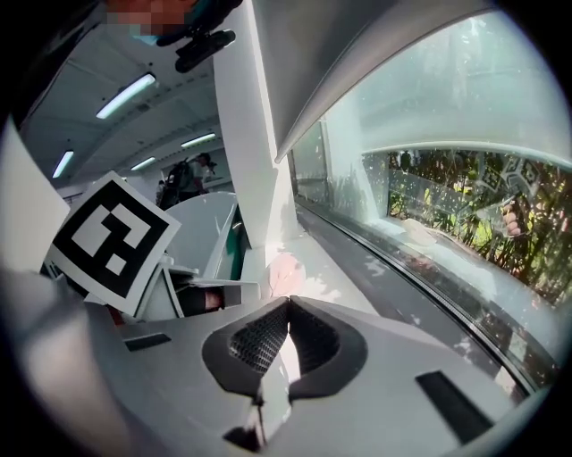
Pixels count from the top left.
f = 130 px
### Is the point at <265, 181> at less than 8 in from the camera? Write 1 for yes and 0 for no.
0

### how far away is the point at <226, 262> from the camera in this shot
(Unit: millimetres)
368 mm

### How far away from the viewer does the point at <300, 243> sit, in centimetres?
54.3 cm

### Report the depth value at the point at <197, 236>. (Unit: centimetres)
94.0 cm

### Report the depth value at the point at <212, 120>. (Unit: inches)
129.1 in

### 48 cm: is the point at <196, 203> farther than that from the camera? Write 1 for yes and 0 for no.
1

